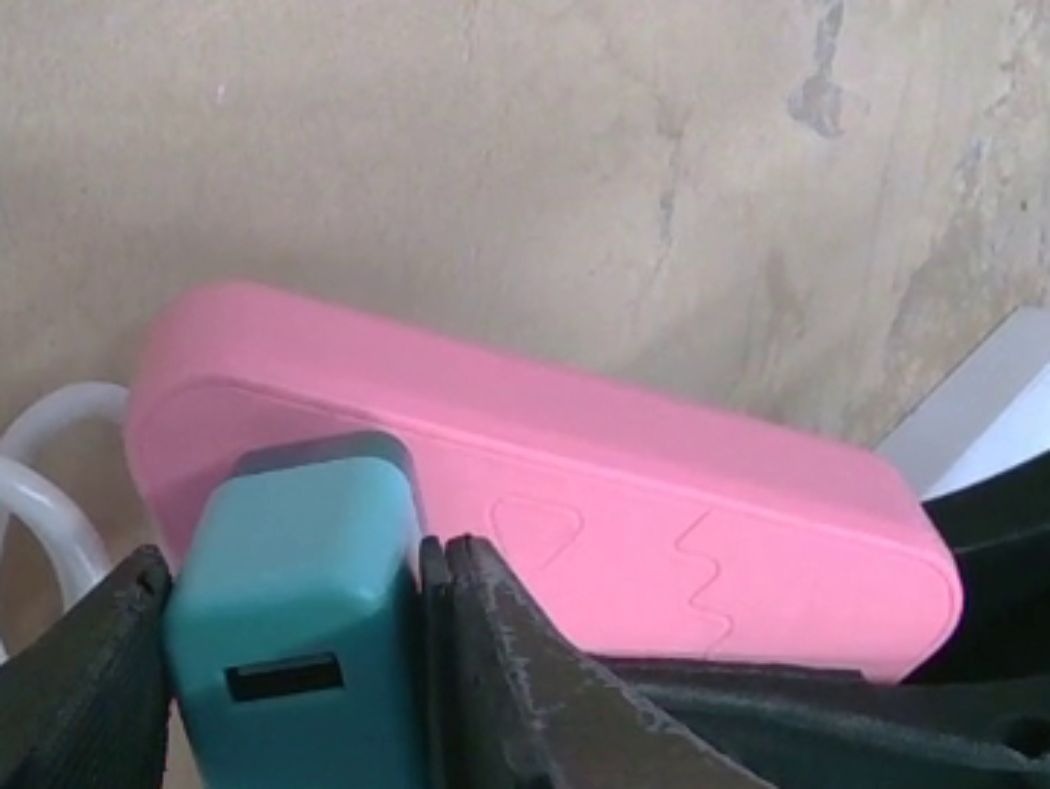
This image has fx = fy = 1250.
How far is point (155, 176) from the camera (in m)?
0.246
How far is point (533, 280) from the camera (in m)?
0.321
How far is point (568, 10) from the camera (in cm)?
31.6
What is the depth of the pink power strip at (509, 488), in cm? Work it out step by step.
True span ≈ 13.1 cm
Endpoints: (133, 401), (960, 594)
Span in the image = sqrt((960 - 133)^2 + (594 - 401)^2) = 849 px
Depth = focal length * true span / span in the image = 1250 * 13.1 / 849 = 19.3 cm
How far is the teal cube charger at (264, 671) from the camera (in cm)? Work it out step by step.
True span ≈ 2.5 cm
Endpoints: (174, 675), (418, 666)
Span in the image = sqrt((418 - 174)^2 + (675 - 666)^2) = 244 px
Depth = focal length * true span / span in the image = 1250 * 2.5 / 244 = 12.8 cm
